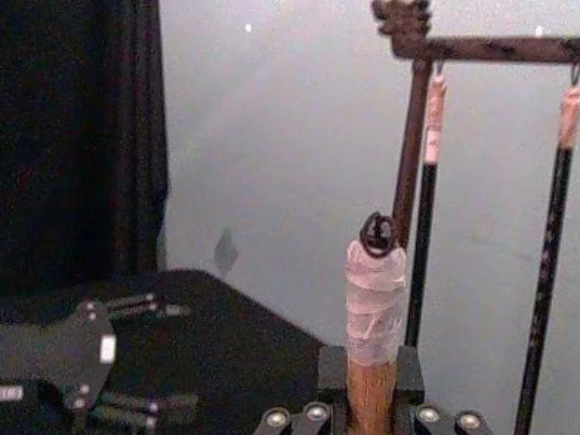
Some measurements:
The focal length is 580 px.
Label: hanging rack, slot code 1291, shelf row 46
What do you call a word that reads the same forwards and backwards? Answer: A palindrome
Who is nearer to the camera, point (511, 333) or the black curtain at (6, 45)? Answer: point (511, 333)
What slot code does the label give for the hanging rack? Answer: 1291
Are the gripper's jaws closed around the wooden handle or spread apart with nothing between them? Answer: The jaws are closed around the wooden handle.
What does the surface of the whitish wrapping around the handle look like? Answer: Wrinkled, in overlapping layers
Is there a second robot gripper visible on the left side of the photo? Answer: Yes, there is.
